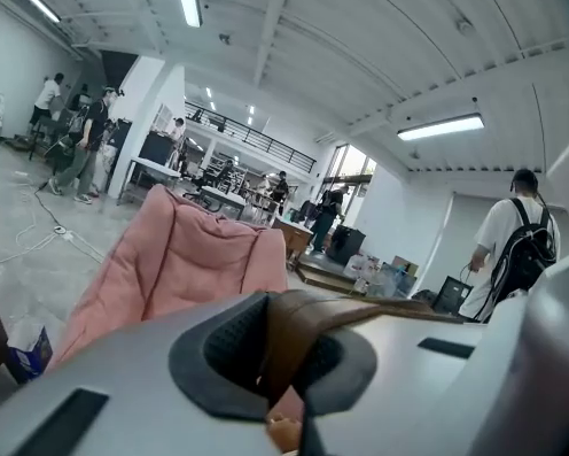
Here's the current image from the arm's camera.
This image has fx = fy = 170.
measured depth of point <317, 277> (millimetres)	2872
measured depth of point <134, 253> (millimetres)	414
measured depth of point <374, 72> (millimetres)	1454
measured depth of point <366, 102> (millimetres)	2033
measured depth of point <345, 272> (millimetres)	3407
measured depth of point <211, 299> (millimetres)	615
